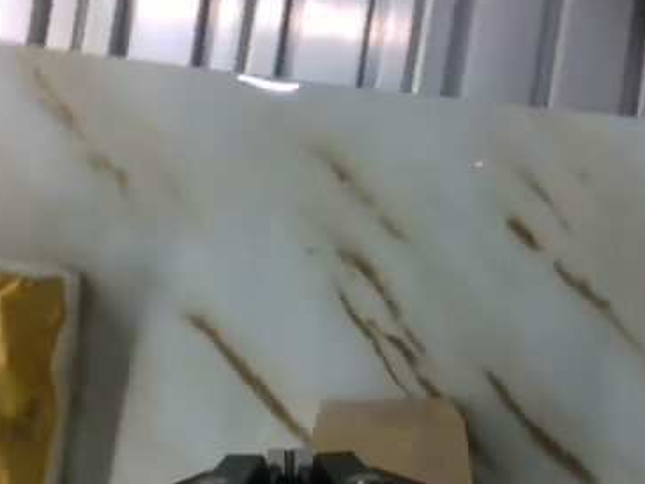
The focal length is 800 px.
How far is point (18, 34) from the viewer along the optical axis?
37.9 centimetres

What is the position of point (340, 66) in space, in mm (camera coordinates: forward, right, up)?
(372, 8, 82)

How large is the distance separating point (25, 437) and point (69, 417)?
30mm

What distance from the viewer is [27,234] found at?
0.373 m

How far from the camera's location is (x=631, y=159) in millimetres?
362

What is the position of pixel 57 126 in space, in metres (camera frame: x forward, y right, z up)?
(0.374, -0.125, 0.054)

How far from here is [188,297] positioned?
0.368 metres

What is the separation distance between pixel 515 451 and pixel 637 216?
0.118 metres

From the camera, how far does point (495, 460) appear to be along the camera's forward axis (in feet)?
1.181

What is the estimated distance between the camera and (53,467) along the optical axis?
0.354 m

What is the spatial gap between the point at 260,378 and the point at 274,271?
5.0cm

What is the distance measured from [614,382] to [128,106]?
25.4 centimetres

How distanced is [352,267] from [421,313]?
3.8cm

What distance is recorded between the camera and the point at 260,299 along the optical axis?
36.7cm

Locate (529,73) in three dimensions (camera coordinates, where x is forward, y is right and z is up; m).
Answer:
(0.368, 0.094, 0.077)

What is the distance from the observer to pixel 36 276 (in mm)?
329

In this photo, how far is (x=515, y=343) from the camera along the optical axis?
361mm

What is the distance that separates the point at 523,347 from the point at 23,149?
249 millimetres
